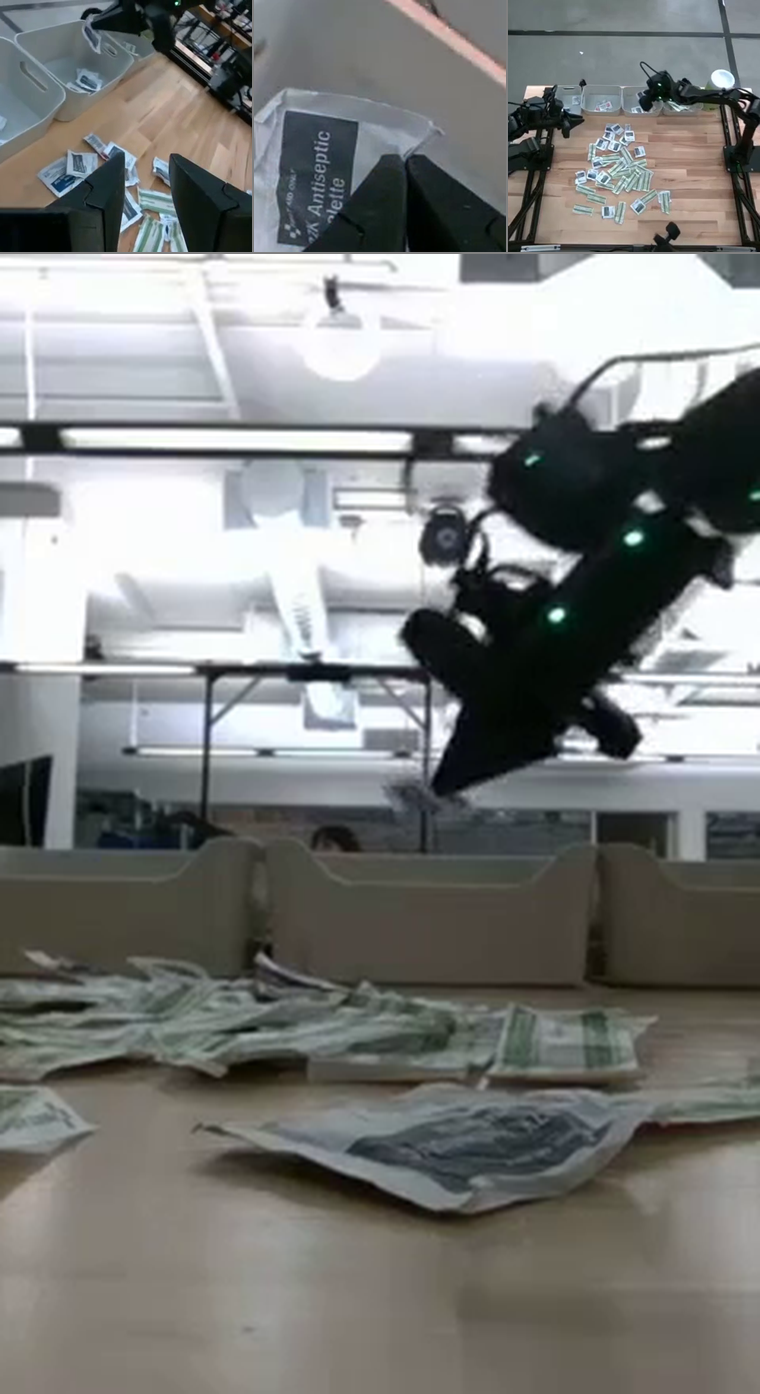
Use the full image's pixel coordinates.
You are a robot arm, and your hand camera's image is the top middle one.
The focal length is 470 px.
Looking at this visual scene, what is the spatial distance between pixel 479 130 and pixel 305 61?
0.297 ft

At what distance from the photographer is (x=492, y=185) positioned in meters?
0.22

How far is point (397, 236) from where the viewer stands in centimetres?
6.9

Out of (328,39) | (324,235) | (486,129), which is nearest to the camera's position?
(324,235)

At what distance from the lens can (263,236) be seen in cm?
11.8

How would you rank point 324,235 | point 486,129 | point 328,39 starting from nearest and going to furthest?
point 324,235
point 486,129
point 328,39

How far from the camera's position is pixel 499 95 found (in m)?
0.17

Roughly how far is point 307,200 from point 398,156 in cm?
2.8

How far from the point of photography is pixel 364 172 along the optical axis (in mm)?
115

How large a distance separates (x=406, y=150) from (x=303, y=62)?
131 mm

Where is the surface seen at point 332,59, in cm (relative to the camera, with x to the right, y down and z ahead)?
(-2.4, -3.4, 23.4)

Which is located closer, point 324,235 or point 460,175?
point 324,235

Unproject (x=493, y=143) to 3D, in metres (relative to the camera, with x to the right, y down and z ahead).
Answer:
(0.047, 0.007, 0.195)

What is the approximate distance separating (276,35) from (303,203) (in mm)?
108

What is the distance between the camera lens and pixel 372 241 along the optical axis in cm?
6.7

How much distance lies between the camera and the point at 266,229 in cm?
11.8

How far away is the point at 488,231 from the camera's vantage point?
0.07 meters

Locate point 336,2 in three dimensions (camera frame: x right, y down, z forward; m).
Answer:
(-0.019, -0.055, 0.202)

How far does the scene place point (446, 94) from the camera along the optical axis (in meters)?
0.20

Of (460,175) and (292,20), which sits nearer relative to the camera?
(292,20)

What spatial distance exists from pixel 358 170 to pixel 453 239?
5.0 cm
